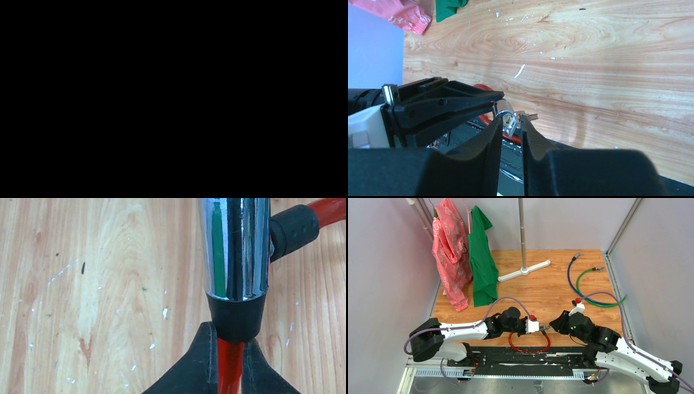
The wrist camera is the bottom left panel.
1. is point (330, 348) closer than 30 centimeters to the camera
yes
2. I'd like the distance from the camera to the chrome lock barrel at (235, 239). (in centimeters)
10.8 centimeters
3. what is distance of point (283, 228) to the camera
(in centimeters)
12.3 centimeters
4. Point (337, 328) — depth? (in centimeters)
20.6 centimeters
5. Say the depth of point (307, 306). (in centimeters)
21.7 centimeters
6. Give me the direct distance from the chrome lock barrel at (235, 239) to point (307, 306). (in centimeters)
13.2 centimeters
